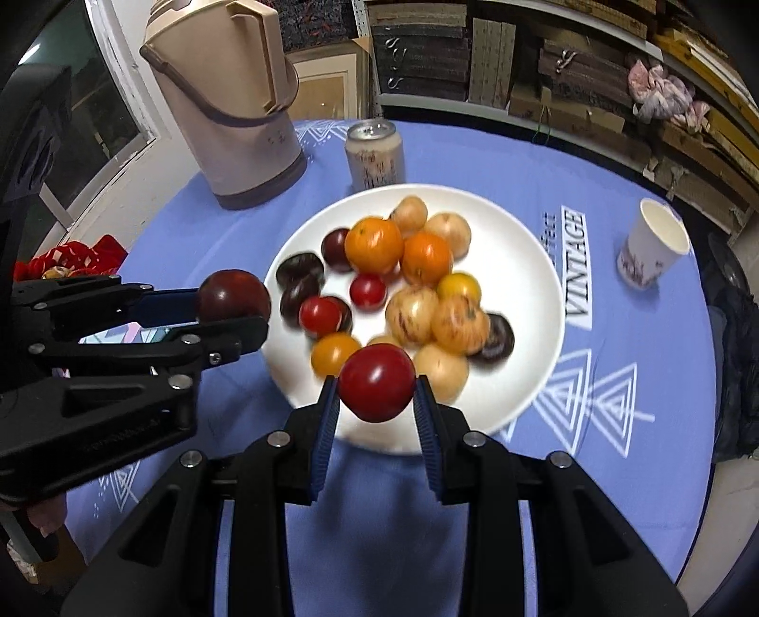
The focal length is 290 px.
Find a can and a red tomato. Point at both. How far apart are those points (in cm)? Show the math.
Can: at (375, 152), depth ≈ 27.2 cm
Red tomato: at (377, 382), depth ≈ 10.9 cm
Offset across the image ≈ 19.4 cm
Depth offset = 27.2 - 10.9 = 16.3 cm
Total distance = √(offset across the image² + depth offset²) = √(19.4² + 16.3²) = 25.3 cm
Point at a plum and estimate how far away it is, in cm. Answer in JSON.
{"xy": [234, 297], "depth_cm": 12.7}
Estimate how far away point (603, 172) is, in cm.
32.7
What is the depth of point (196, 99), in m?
0.21
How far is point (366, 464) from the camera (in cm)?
19.7
